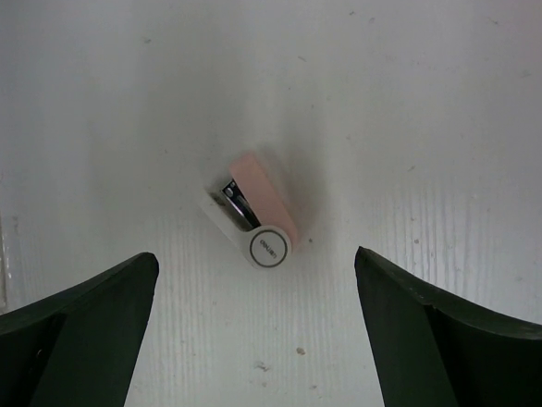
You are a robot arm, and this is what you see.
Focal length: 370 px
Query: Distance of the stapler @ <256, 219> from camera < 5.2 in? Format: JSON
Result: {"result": false}
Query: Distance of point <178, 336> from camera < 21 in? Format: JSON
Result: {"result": true}
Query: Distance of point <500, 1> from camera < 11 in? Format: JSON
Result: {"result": true}
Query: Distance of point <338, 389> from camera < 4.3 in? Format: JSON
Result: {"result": false}
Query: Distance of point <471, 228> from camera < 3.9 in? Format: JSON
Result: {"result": false}
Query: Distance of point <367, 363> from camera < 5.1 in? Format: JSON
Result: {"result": false}
